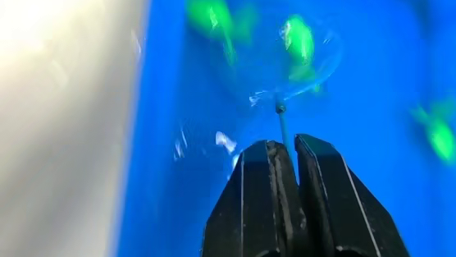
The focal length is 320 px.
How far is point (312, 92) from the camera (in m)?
0.16
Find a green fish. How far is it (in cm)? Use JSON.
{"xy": [440, 135], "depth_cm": 18.4}
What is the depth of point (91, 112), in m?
0.14
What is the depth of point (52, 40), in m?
0.14
